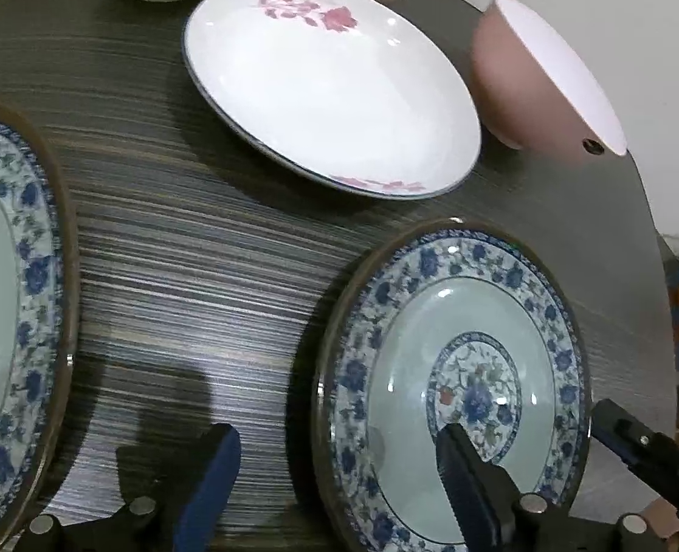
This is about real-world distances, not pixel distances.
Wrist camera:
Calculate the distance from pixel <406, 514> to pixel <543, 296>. 147mm.
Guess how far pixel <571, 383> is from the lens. 200mm.
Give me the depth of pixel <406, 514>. 140mm.
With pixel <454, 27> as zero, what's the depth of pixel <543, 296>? -114mm.
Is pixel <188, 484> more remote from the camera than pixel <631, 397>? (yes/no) No.
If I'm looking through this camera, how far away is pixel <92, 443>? 103mm.
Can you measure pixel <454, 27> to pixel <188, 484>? 424mm.
